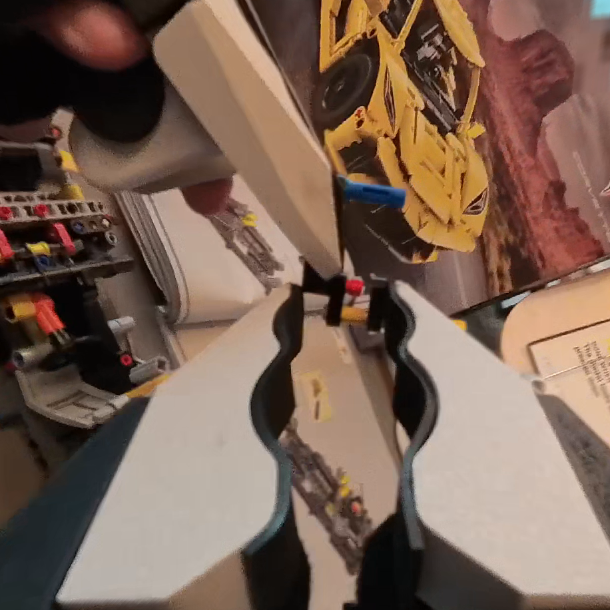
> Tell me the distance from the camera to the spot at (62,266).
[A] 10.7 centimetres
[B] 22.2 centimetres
[B] 22.2 centimetres
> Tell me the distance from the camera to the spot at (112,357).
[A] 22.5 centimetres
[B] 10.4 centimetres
[A] 22.5 centimetres
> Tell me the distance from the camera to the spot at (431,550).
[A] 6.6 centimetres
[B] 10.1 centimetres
[A] 6.6 centimetres
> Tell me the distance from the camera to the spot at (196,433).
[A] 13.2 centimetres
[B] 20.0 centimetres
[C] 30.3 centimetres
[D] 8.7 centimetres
[D] 8.7 centimetres
